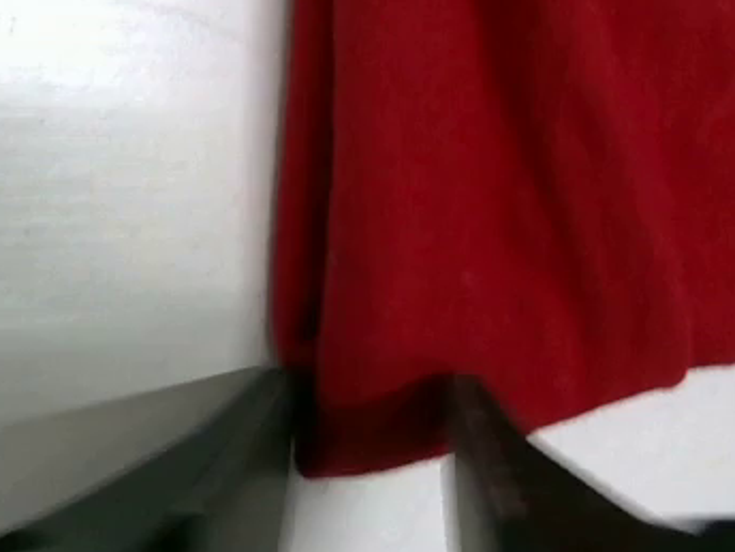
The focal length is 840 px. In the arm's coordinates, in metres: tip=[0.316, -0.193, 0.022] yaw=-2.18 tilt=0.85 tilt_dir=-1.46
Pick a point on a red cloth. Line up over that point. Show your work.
Red cloth: pixel (631, 37)
Going straight down, the gripper lands at: (368, 391)
Offset right in the picture: about 0.064 m
Offset up in the picture: about 0.057 m
Picture right, in the arm's axes = (cos(yaw), sin(yaw)) = (cos(-2.18), sin(-2.18)) = (-0.572, -0.820)
Picture up, in the arm's axes = (-sin(yaw), cos(yaw)) = (0.820, -0.572)
Move = offset right * picture right + offset up * picture up = 0.064 * (-0.572, -0.820) + 0.057 * (0.820, -0.572) = (0.010, -0.085) m
Target = tip + move = (0.316, -0.193) + (0.010, -0.085) = (0.326, -0.278) m
Length of the move = sqrt(0.010^2 + (-0.085)^2) = 0.086 m
Lined up already (within 0.02 m)? 0.086 >= 0.02, so no
